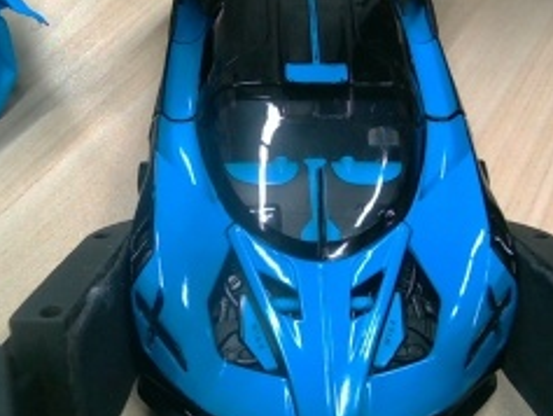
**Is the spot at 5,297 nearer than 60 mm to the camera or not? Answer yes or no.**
no

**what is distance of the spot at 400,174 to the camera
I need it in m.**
roughly 0.086 m

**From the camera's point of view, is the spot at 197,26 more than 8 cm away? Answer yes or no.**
yes

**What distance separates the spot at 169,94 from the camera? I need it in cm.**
roughly 9.5 cm

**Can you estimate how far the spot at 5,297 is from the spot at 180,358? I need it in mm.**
roughly 55 mm

